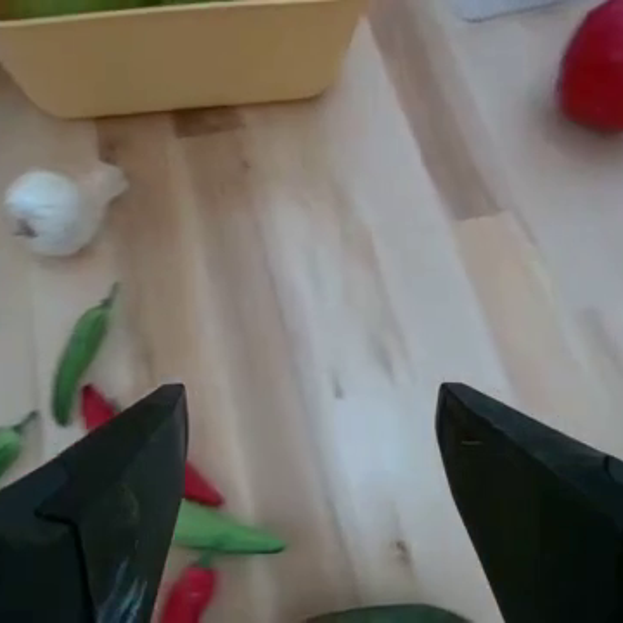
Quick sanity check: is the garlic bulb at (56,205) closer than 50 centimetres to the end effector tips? Yes.
